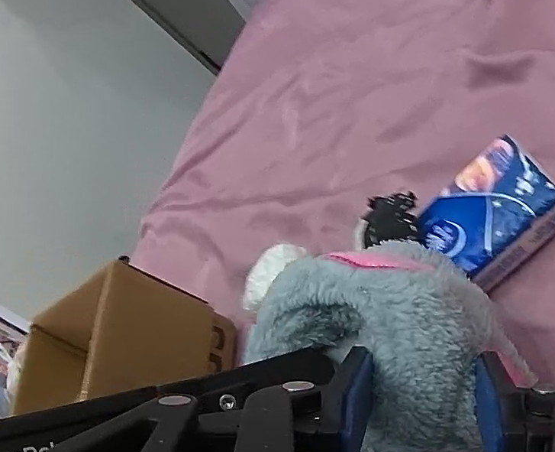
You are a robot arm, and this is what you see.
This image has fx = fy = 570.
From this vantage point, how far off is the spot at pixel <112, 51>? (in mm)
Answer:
approximately 1562mm
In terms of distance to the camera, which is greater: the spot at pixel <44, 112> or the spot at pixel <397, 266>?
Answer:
the spot at pixel <44, 112>
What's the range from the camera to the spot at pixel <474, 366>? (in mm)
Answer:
approximately 125mm
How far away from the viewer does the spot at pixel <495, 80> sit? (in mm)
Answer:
approximately 303mm
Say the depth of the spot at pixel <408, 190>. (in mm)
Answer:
approximately 308mm
